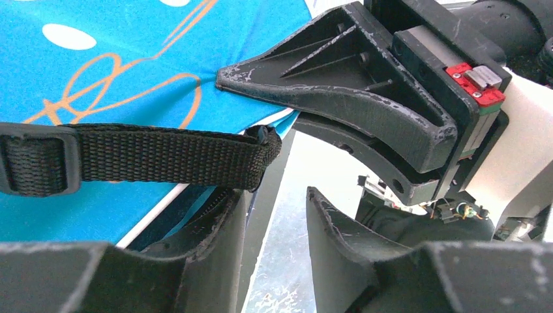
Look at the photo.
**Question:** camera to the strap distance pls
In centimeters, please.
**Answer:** 8.4 cm

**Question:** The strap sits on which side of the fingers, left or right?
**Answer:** Left

